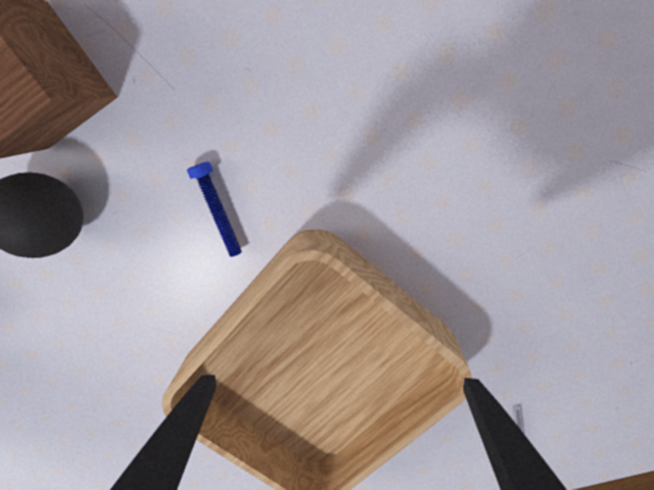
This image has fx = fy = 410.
shift to point the gripper at the cube at (43,79): left 11.5 cm; up 10.1 cm
axial distance tip to the bolt at (216,206): 8.3 cm
the cube at (43,79) camera depth: 15.8 cm
the ball at (38,215) in-plane end effector correction: left 13.8 cm; up 4.3 cm
fingertip distance (the tray at (321,370)): 10.9 cm
